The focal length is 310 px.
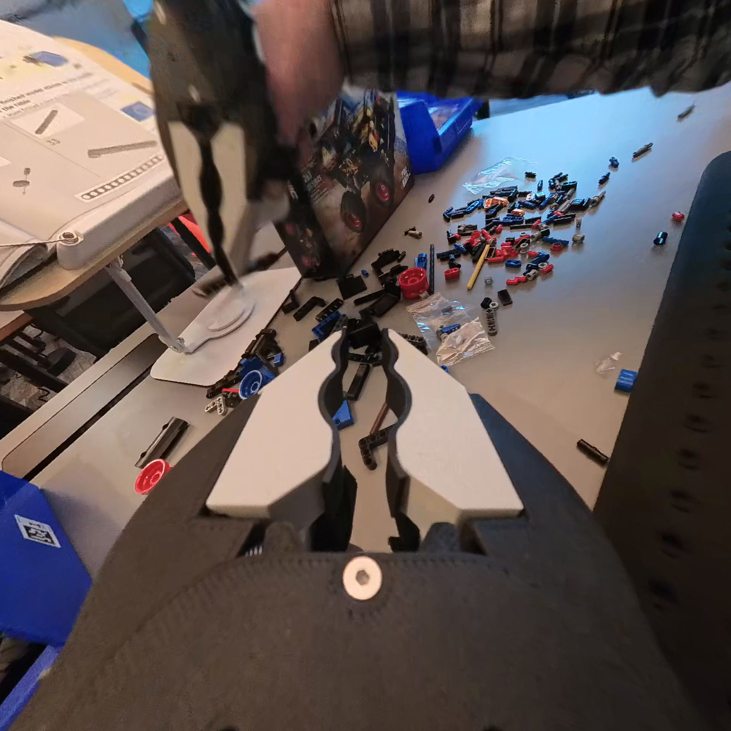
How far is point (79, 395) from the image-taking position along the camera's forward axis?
0.471 metres

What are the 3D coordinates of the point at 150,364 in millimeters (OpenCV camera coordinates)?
(-314, -1, 449)

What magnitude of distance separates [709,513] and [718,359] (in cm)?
8.9

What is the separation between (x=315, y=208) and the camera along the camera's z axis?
347 millimetres

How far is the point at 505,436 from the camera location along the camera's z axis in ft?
0.261

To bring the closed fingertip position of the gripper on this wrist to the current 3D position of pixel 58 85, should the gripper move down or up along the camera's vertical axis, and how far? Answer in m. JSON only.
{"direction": "up", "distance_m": 0.280}

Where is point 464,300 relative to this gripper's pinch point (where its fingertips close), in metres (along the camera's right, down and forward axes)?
(0.097, -0.049, 0.151)

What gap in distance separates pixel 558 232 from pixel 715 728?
345 mm

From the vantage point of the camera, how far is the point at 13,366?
143.8cm

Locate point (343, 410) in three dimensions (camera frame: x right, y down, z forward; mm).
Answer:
(-18, 38, 258)

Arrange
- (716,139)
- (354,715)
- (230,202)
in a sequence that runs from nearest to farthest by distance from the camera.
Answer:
(354,715)
(230,202)
(716,139)

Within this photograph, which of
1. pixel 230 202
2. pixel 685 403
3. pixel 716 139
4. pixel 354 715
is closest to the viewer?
pixel 354 715

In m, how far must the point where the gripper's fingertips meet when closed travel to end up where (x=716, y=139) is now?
0.458

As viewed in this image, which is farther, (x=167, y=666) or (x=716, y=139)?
(x=716, y=139)

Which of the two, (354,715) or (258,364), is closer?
(354,715)

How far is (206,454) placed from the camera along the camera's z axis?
2.94 inches

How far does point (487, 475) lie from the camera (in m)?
0.070

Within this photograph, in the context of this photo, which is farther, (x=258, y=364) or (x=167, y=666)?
(x=258, y=364)

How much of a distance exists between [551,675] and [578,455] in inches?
6.93

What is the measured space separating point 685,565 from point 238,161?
309 mm

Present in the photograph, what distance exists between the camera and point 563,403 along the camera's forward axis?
0.205 metres

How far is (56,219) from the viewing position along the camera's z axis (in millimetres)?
257

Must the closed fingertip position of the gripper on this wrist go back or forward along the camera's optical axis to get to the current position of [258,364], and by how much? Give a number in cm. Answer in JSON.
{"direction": "forward", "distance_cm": 18.6}

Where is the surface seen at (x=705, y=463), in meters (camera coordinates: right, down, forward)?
(0.160, 0.046, 0.144)

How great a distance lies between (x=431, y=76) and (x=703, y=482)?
29.7 centimetres

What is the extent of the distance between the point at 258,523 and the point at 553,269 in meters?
0.321

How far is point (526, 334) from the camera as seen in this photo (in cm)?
25.0
